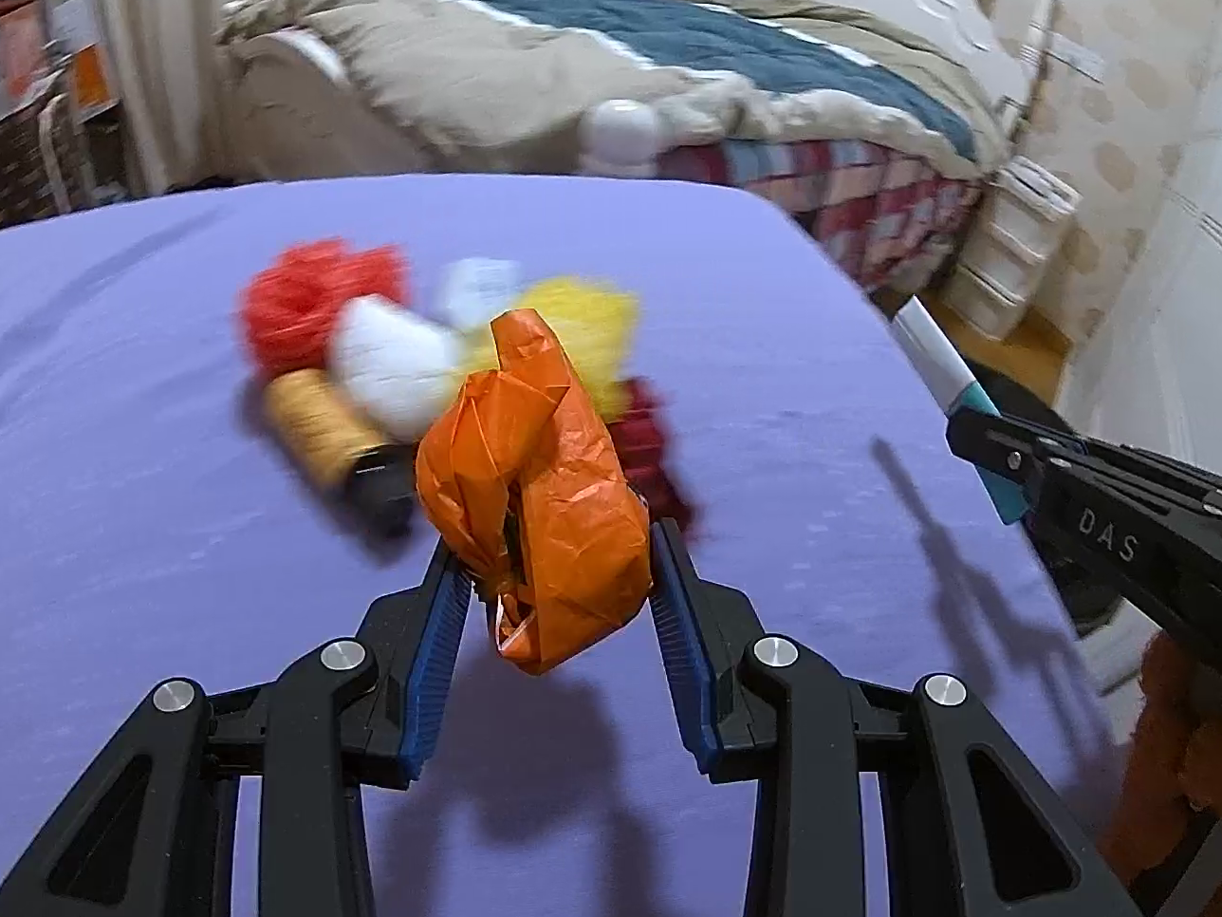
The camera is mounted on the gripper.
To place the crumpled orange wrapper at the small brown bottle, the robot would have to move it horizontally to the left in the image.
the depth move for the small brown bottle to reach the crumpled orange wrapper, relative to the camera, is closer
